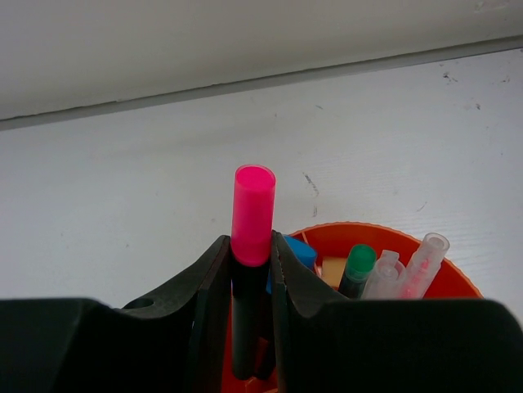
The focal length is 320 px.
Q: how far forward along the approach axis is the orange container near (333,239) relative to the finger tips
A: The orange container near (333,239): 2.0 centimetres.
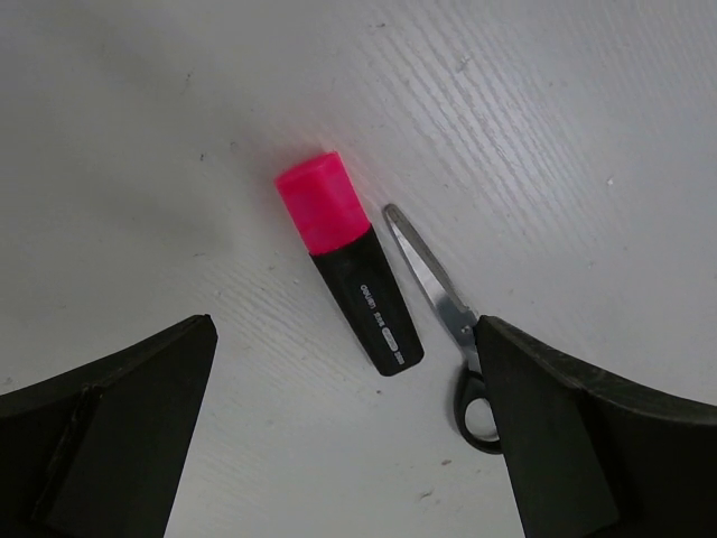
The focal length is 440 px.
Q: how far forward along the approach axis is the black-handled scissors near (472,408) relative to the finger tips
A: The black-handled scissors near (472,408): 1.1 centimetres.
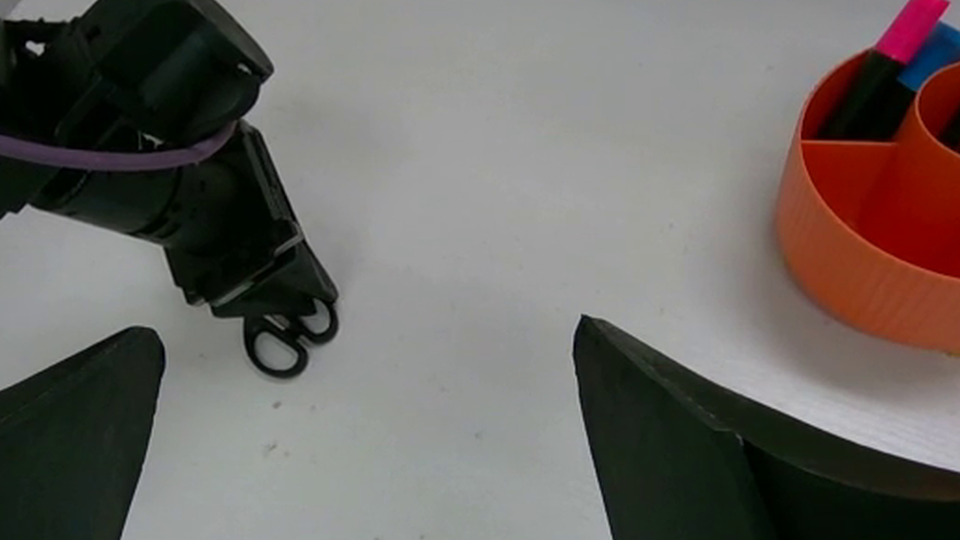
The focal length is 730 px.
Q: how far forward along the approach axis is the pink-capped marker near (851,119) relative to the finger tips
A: The pink-capped marker near (851,119): 20.3 centimetres.
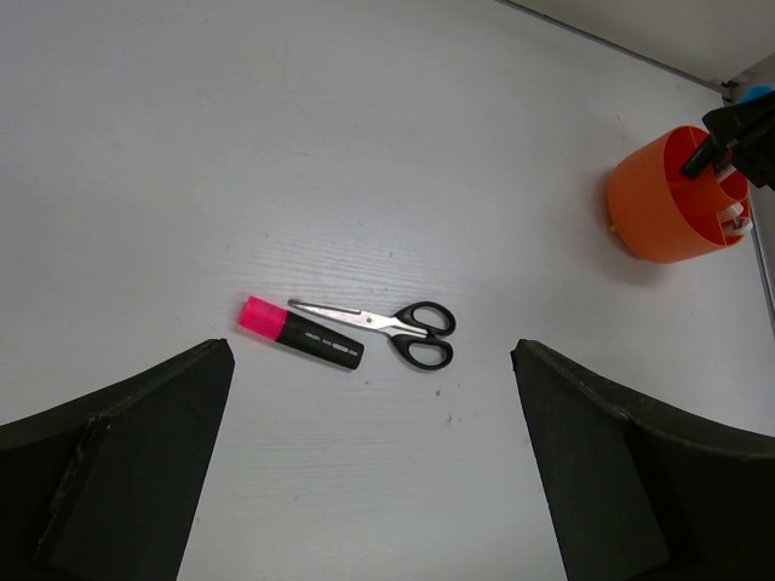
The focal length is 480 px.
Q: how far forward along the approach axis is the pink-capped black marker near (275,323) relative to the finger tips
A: The pink-capped black marker near (275,323): 13.7 centimetres.
